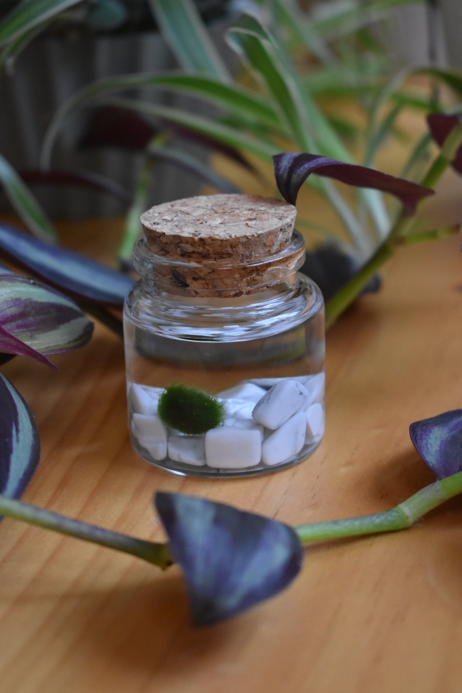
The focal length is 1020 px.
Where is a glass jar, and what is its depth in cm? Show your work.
Position in the image: (228, 362)
Edges: (207, 260), (248, 474)
Size in the image = √((248 - 207)² + (474 - 260)²) = 218 px
True size ≈ 5.2 cm
Depth = focal length × true size / size in the image = 1020 × 5.2 / 218 = 24.3 cm
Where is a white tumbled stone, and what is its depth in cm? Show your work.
Position in the image: (280, 403)
Edges: (257, 421), (303, 386)
Size in the image = √((303 - 257)² + (421 - 386)²) = 58 px
True size ≈ 1.4 cm
Depth = focal length × true size / size in the image = 1020 × 1.4 / 58 = 24.6 cm
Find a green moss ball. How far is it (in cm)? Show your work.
Position in the image: (190, 409)
Edges: (159, 402), (223, 418)
Size in the image = √((223 - 159)² + (418 - 402)²) = 66 px
True size ≈ 1.6 cm
Depth = focal length × true size / size in the image = 1020 × 1.6 / 66 = 24.7 cm
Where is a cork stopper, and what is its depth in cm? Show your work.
Position in the image: (219, 243)
Edges: (147, 246), (291, 237)
Size in the image = √((291 - 147)² + (246 - 237)²) = 144 px
True size ≈ 3.3 cm
Depth = focal length × true size / size in the image = 1020 × 3.3 / 144 = 23.4 cm
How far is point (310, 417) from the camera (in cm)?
24.8
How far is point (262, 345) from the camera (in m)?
0.244
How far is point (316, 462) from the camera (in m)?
0.250
